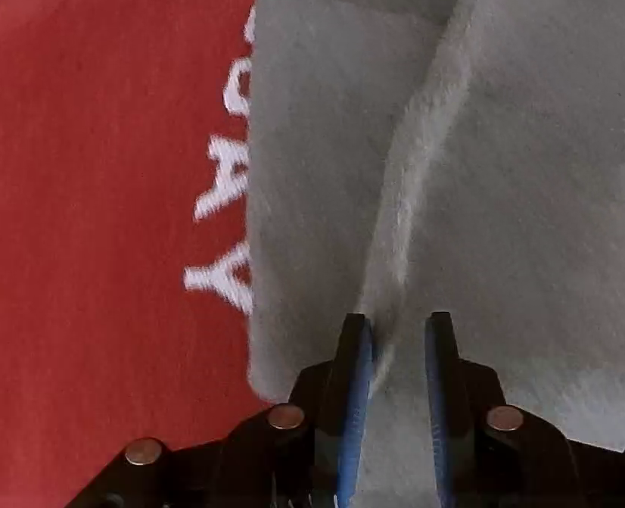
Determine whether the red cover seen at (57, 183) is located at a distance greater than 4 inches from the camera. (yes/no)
yes

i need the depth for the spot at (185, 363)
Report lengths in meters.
0.174 meters

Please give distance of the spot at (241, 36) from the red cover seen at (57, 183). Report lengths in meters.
0.108 meters

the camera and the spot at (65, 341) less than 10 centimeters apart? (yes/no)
no

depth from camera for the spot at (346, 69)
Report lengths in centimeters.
15.7 centimeters

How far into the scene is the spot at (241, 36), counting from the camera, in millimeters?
179 millimeters

